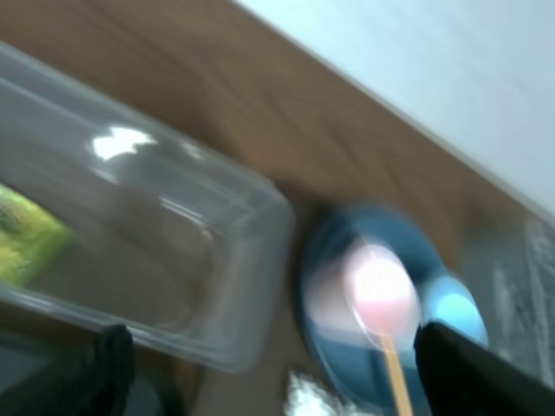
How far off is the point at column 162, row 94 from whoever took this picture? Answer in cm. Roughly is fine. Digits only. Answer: 38
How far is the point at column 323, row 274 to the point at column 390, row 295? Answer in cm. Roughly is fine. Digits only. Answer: 6
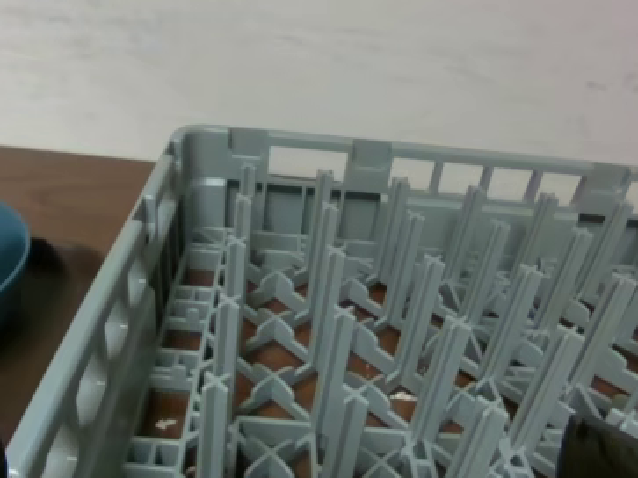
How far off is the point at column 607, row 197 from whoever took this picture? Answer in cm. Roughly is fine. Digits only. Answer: 47
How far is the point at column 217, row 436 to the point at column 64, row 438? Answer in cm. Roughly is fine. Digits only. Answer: 6
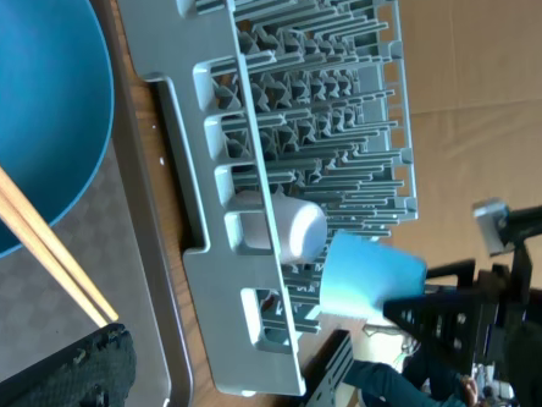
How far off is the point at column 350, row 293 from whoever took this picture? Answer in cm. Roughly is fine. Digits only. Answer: 33
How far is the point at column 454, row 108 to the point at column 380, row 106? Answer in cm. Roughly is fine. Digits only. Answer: 22
